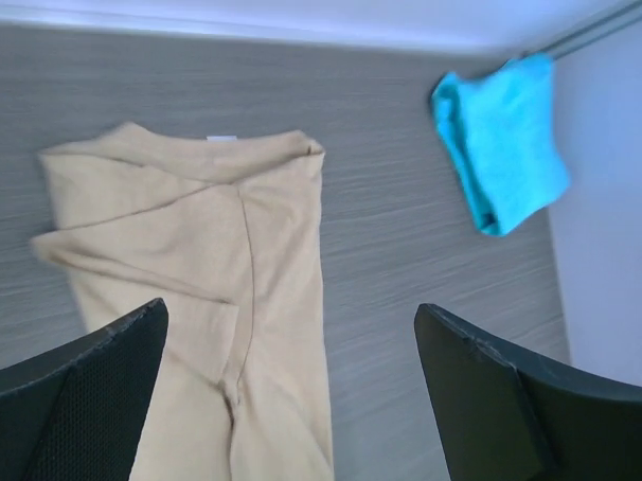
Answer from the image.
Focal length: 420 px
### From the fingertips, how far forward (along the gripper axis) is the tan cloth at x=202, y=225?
Approx. 186 millimeters.

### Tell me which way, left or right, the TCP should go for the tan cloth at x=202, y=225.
Left.

